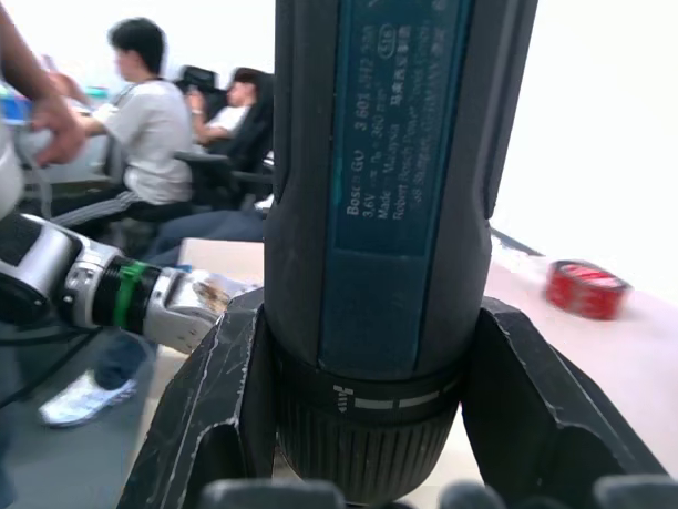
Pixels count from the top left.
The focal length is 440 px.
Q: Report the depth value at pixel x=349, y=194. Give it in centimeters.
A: 6.0
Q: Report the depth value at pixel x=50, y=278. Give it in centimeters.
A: 30.8
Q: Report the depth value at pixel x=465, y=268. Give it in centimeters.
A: 6.5
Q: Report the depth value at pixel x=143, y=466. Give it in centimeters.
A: 5.4
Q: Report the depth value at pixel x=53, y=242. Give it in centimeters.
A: 31.8
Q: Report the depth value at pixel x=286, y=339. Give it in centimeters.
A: 7.1
